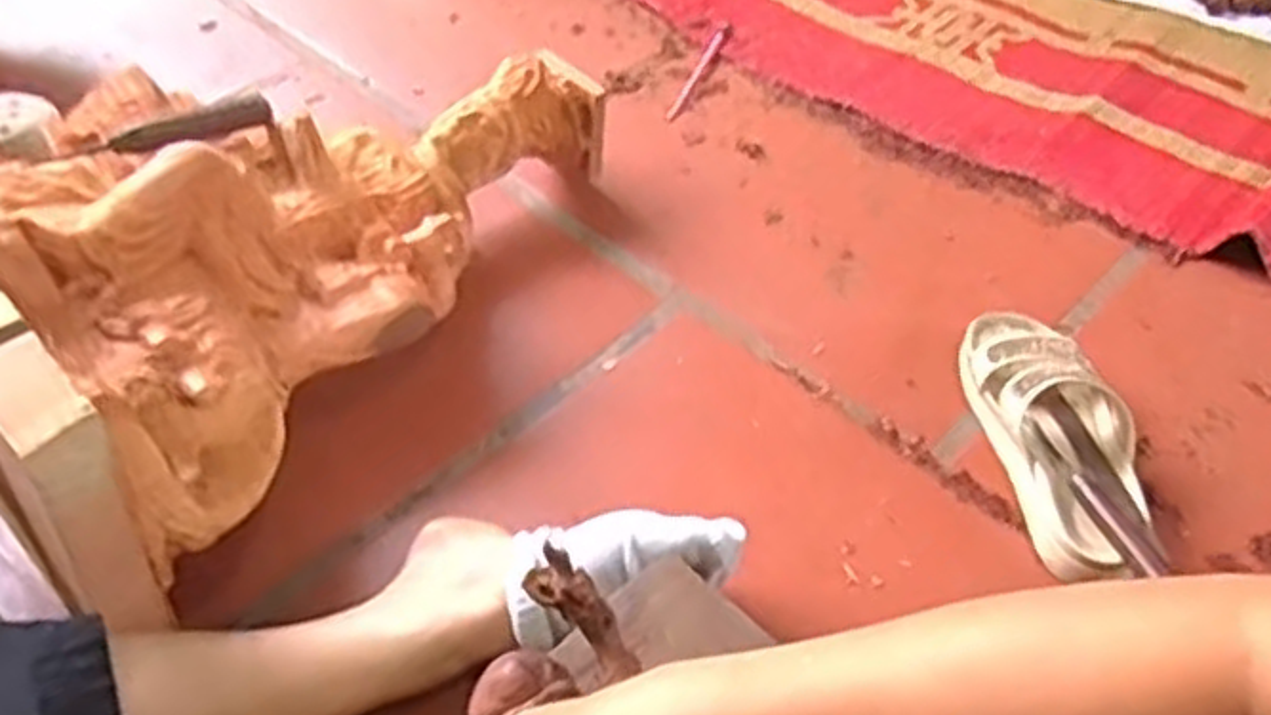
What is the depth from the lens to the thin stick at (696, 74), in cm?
114.8
